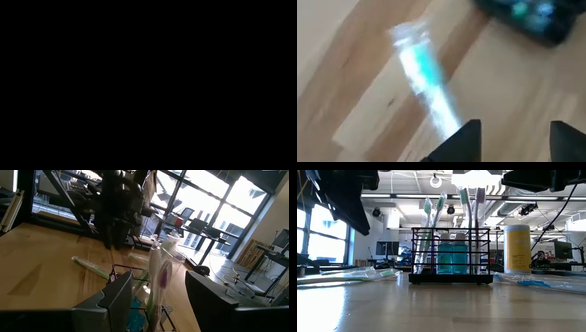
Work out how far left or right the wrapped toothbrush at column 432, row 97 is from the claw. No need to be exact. Left by 5 centimetres
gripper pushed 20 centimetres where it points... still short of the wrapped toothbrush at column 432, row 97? No
